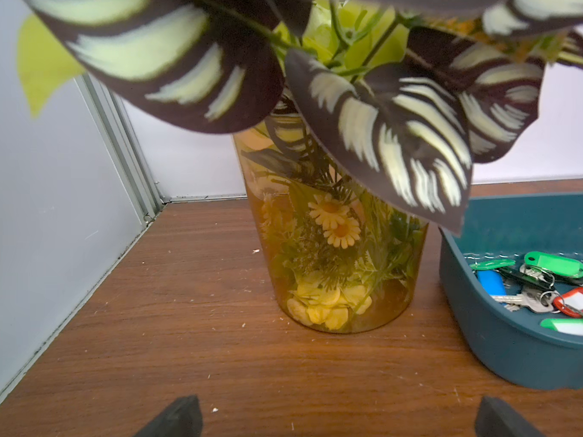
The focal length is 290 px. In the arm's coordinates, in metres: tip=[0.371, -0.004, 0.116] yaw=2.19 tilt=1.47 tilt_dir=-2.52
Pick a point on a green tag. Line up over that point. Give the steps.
Green tag: pixel (563, 266)
Going straight down, the gripper lands: below the image
Error right in the image ≈ 0.223 m
Error up in the image ≈ 0.171 m
Image right, in the arm's axes = (cos(yaw), sin(yaw)) = (cos(2.19), sin(2.19)) = (-0.580, 0.814)
Image up, in the arm's axes = (-sin(yaw), cos(yaw)) = (-0.814, -0.580)
Move = error right · image right + error up · image up = 0.223 · (-0.580, 0.814) + 0.171 · (-0.814, -0.580) = (-0.269, 0.082) m
Target = tip + move = (0.371, -0.004) + (-0.269, 0.082) = (0.102, 0.078) m
Distance to move = √((-0.269)² + 0.082²) = 0.281 m
Lined up before the move (within 0.02 m)? 0.281 ≥ 0.02, so no
